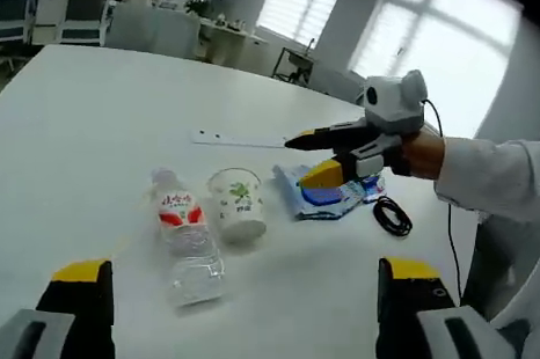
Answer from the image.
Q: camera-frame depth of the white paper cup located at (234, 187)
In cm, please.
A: 30.5 cm or so.
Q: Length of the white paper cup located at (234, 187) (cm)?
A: Looks like 9.8 cm.
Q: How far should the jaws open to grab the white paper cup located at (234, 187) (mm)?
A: Something like 56 mm.
